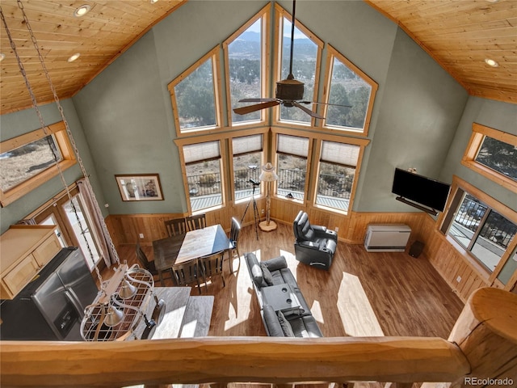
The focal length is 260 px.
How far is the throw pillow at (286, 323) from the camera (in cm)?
377.1
